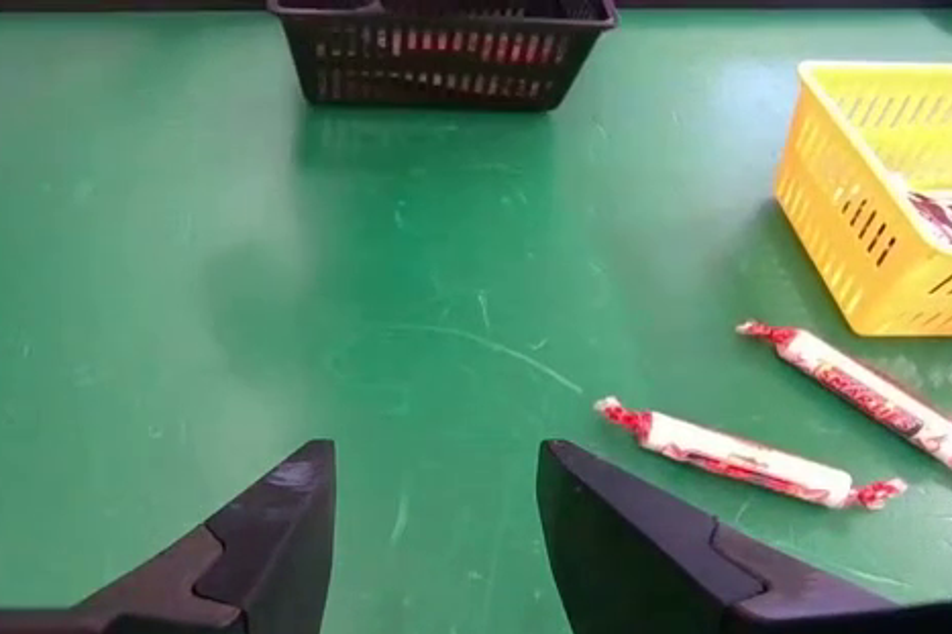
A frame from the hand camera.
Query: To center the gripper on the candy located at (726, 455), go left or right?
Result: right
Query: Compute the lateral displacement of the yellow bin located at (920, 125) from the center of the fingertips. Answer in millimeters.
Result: 219 to the right
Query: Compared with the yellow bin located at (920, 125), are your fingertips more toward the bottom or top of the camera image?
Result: bottom
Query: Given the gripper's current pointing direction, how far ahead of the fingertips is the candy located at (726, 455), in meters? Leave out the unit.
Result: 0.09
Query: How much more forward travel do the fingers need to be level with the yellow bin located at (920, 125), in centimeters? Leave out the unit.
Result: 21
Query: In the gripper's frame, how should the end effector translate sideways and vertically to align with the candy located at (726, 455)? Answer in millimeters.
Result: 96 to the right, 44 down
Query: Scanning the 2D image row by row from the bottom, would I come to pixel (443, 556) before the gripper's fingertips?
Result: yes
